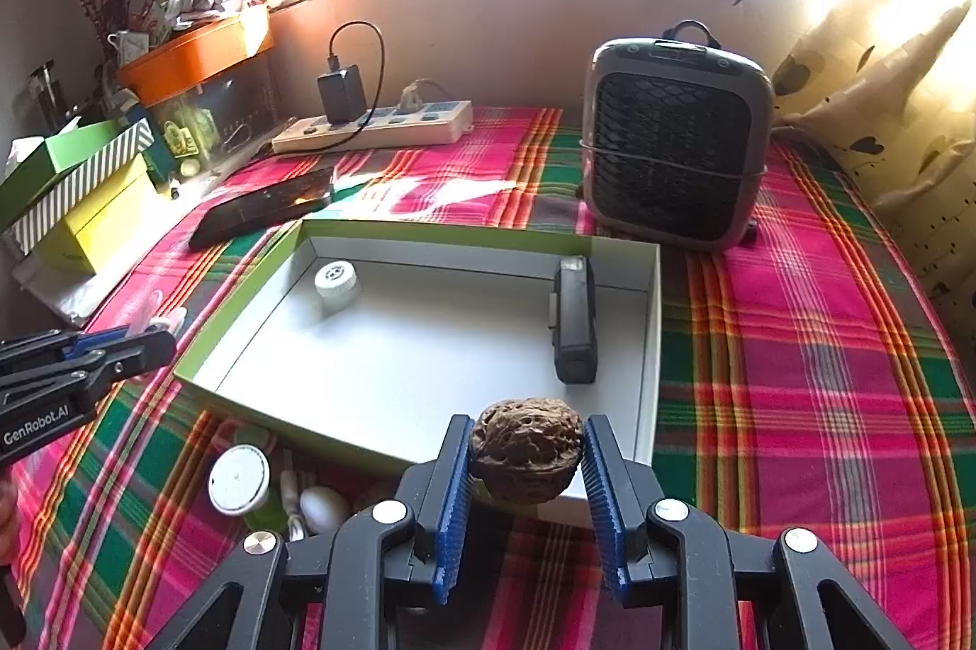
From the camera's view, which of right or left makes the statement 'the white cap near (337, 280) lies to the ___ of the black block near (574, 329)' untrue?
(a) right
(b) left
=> a
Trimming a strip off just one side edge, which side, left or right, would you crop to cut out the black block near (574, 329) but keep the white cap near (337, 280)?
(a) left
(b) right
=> b
